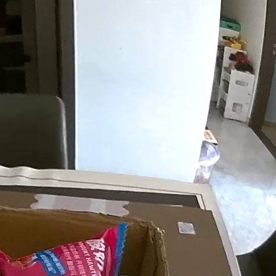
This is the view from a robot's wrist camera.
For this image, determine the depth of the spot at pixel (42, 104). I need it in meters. Approximately 0.660 meters.
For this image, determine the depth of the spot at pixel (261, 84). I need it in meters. Approximately 3.217 meters.
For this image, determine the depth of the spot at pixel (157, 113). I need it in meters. Approximately 1.331 meters.
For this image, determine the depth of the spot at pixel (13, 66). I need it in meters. Approximately 3.076 meters.
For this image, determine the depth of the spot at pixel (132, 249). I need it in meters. Approximately 0.231 meters.
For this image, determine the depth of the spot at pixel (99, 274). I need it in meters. Approximately 0.108 meters.
